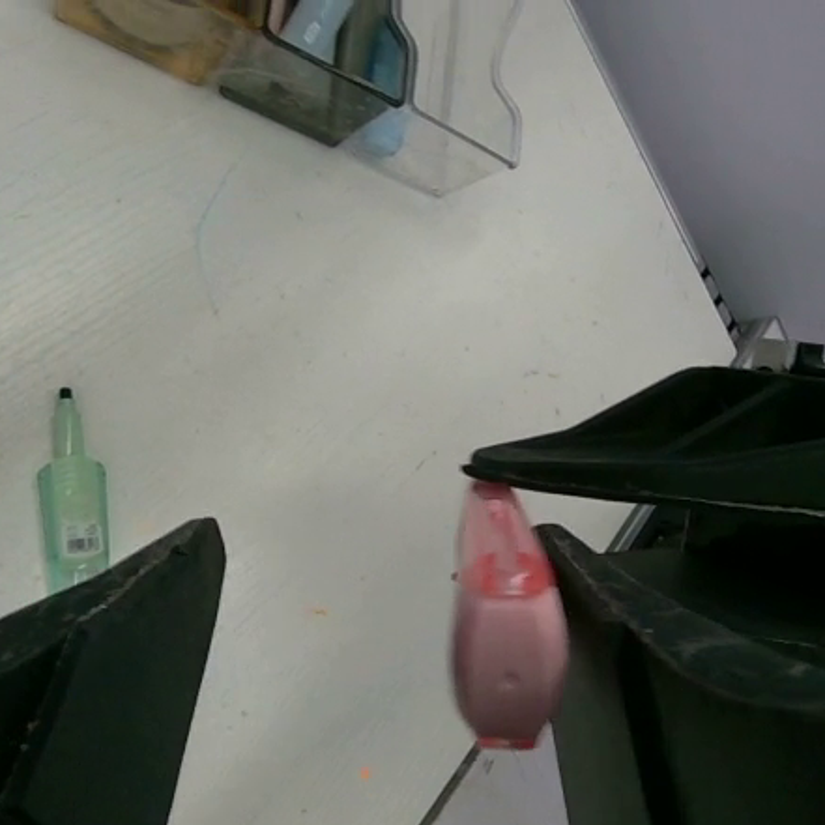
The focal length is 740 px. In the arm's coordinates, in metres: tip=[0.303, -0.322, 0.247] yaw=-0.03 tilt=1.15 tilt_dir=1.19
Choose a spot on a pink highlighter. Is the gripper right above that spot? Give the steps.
Pink highlighter: pixel (511, 625)
Going straight down, the gripper lands at: (372, 538)
Error right in the image ≈ -0.019 m (measured in the arm's xy plane; from this camera angle, the point appears right of the landing spot)
Error up in the image ≈ -0.012 m
Image right, in the arm's axes = (cos(yaw), sin(yaw)) = (cos(-0.03), sin(-0.03)) = (1.000, -0.030)
Image up, in the arm's axes = (-sin(yaw), cos(yaw)) = (0.030, 1.000)
Move = error right · image right + error up · image up = -0.019 · (1.000, -0.030) + (-0.012) · (0.030, 1.000) = (-0.019, -0.011) m
Goal = tip + move = (0.303, -0.322) + (-0.019, -0.011) = (0.284, -0.333) m
Distance to move = √((-0.019)² + (-0.011)²) = 0.022 m
Lined up (within 0.02 m)? 0.022 ≥ 0.02, so no
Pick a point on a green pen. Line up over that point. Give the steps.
Green pen: pixel (70, 477)
Going straight down, the gripper lands at: (372, 538)
Error right in the image ≈ -0.012 m
Error up in the image ≈ 0.031 m
Image right, in the arm's axes = (cos(yaw), sin(yaw)) = (cos(-0.03), sin(-0.03)) = (1.000, -0.030)
Image up, in the arm's axes = (-sin(yaw), cos(yaw)) = (0.030, 1.000)
Move = error right · image right + error up · image up = -0.012 · (1.000, -0.030) + 0.031 · (0.030, 1.000) = (-0.011, 0.031) m
Goal = tip + move = (0.303, -0.322) + (-0.011, 0.031) = (0.292, -0.291) m
Distance to move = √((-0.011)² + 0.031²) = 0.033 m
Lined up before moving (within 0.02 m)? 0.033 ≥ 0.02, so no
